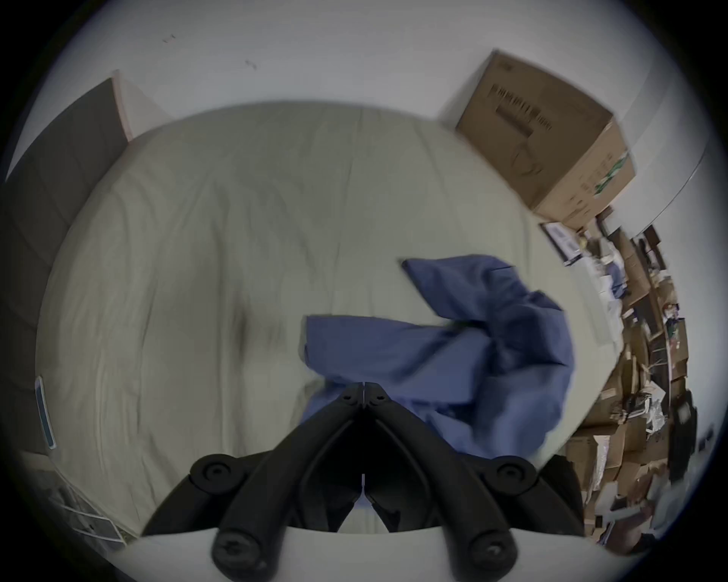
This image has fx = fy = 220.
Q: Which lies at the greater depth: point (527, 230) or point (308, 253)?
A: point (527, 230)
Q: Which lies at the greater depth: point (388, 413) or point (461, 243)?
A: point (461, 243)
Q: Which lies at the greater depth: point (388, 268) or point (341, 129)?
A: point (341, 129)
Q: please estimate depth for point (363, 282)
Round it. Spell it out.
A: eleven inches
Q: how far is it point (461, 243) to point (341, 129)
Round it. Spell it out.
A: seventeen inches
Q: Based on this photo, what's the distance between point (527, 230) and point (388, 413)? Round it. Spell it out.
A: twenty-five inches
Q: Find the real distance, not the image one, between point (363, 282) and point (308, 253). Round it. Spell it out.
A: three inches
